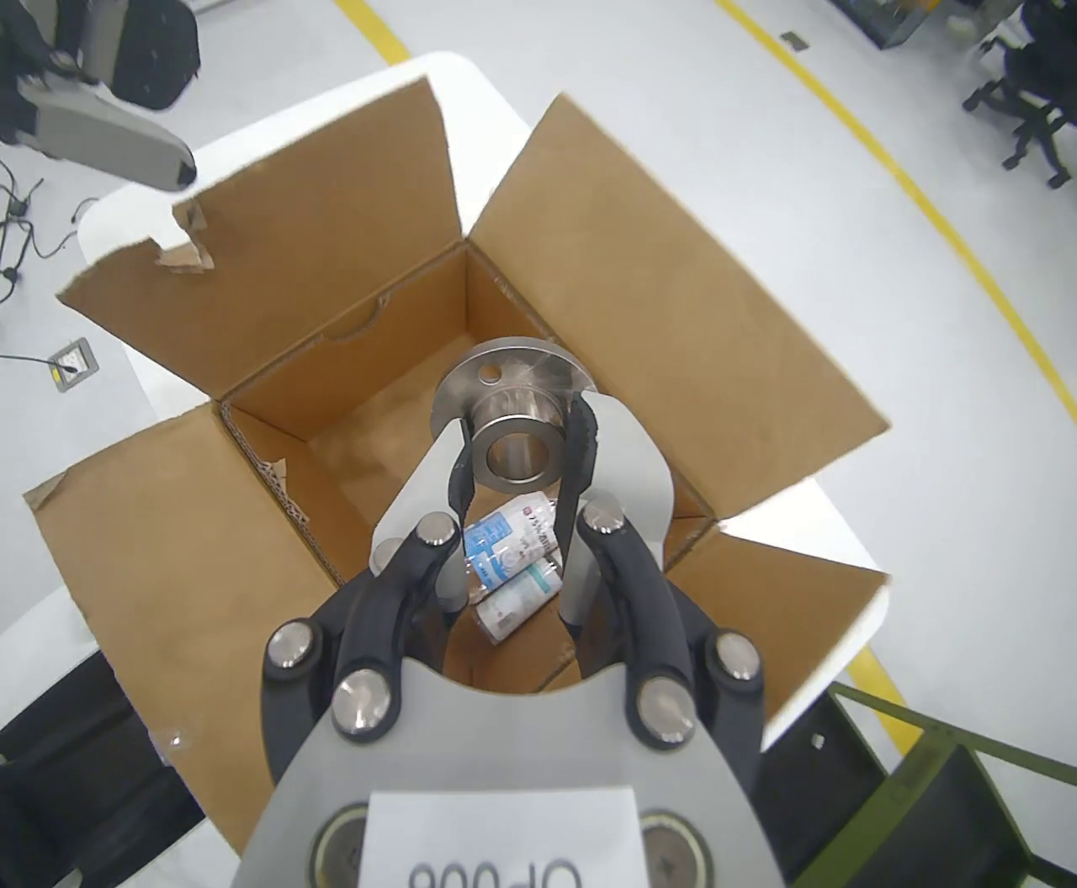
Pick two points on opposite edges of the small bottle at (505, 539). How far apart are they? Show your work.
Actual size ~ 6.0 cm
Endpoints: (488, 514), (524, 569)
Apparent size = sqrt((524 - 488)**2 + (569 - 514)**2) = 66 px
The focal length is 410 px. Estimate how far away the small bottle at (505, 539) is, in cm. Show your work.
Depth = focal length * actual size / apparent size = 410 * 6.0 / 66 = 37.3 cm
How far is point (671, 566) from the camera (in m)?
0.28
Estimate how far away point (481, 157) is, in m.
0.54
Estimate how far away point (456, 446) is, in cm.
10.7
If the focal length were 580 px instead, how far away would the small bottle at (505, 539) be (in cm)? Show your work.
Depth = focal length * actual size / apparent size = 580 * 6.0 / 66 = 52.7 cm
